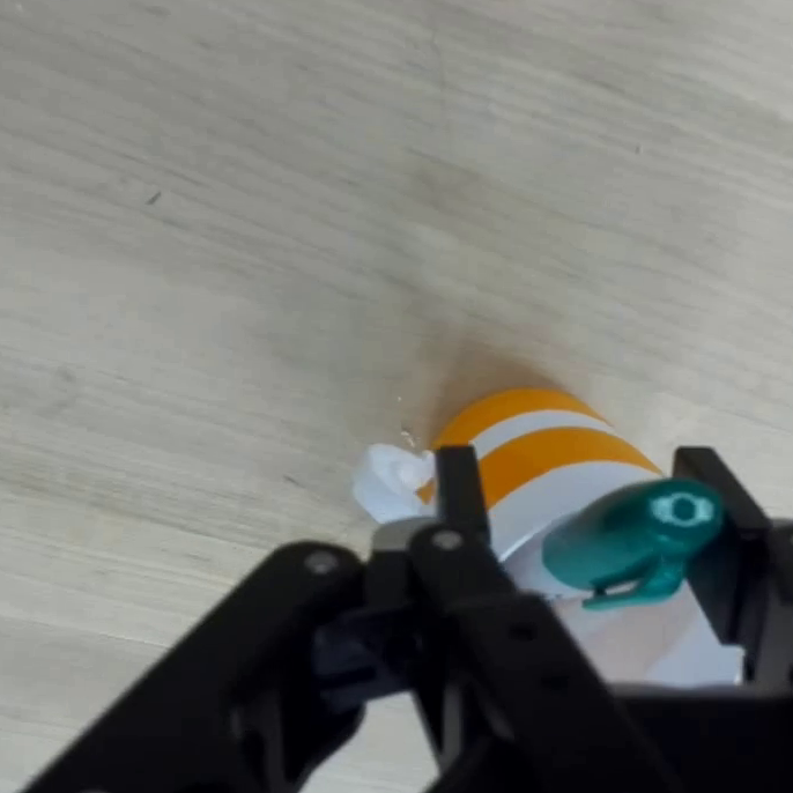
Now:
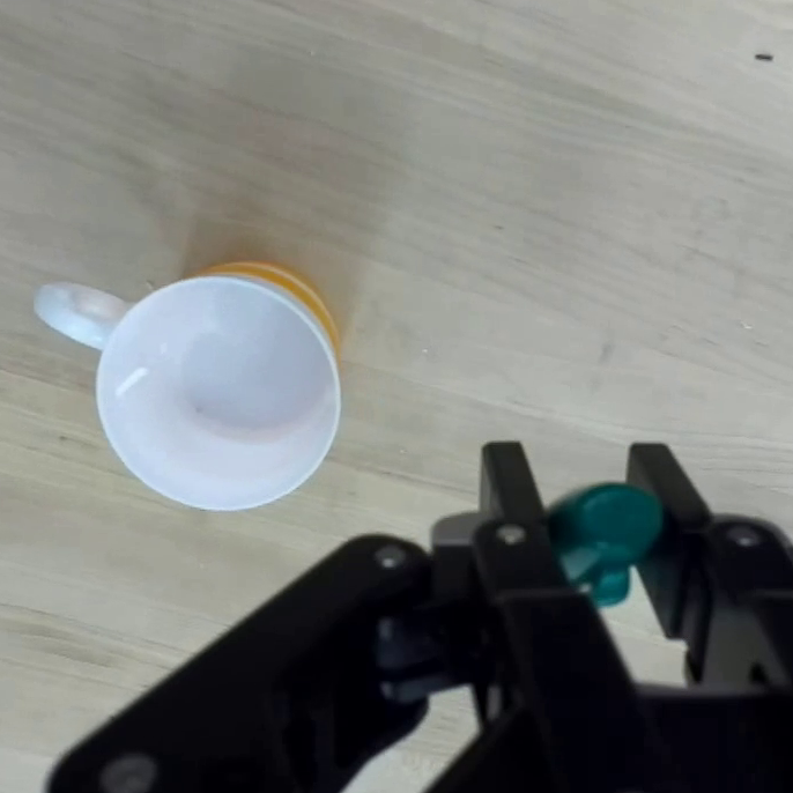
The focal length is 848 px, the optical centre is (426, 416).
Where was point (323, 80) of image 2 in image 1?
[646, 182]
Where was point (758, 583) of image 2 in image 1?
on the gripper
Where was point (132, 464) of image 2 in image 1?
hidden
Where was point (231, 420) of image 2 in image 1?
hidden
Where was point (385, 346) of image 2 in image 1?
hidden
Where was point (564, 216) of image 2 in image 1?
out of view
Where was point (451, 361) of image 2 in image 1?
hidden
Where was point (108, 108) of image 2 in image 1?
[374, 216]
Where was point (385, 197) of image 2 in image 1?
[699, 322]
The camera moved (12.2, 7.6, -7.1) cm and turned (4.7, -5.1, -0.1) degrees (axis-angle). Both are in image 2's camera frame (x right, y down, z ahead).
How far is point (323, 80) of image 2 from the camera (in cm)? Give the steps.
In image 1: (646, 182)
Lens distortion: small
Corrected for the turn = (646, 182) rotated by (-4.7, 5.1, 0.1) degrees = (724, 251)
Disparity in x = 724 - 323 = 401 px
Pixels from centre = 724 - 426 = 298 px
Depth = (focal length * move right - pixels from centre * move ahead) / disparity = (848 * 12.2 - 298 * (-7.1)) / 401 = (10345.6 - (-2115.8)) / 401 = 12461.4 / 401 = 31.1 cm
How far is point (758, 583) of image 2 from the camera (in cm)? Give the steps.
In image 1: it moves with the camera, so can't triangulate
Depth: about 11.5 cm
